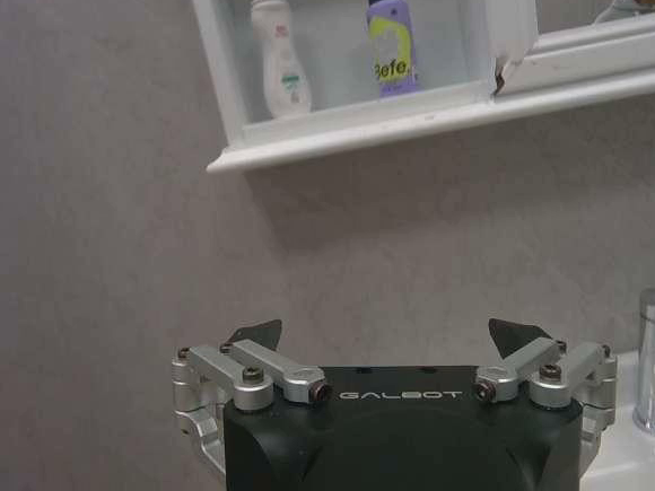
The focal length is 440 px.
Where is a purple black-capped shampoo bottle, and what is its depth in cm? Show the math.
Location: (387, 16)
Endpoints: (370, 36), (412, 30)
Span in the image = sqrt((412 - 370)^2 + (36 - 30)^2) = 42 px
Actual span ≈ 4.3 cm
Depth = focal length * actual span / span in the image = 440 * 4.3 / 42 = 45.0 cm
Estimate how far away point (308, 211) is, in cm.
57.2
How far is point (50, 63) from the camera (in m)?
0.523
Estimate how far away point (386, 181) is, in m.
0.566
